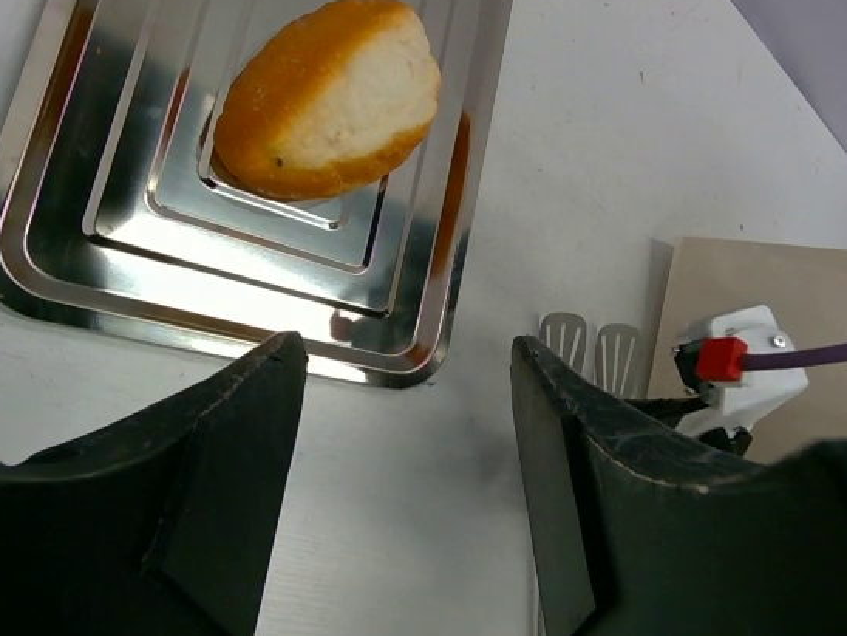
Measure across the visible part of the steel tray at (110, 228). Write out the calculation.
Actual size ≈ 26.9 cm
Opposite edges: (25, 66), (482, 153)
Size in pixels = √((482 − 25)² + (153 − 66)²) = 465 px
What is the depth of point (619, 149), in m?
0.521
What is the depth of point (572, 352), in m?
0.477
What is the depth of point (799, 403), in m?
0.425
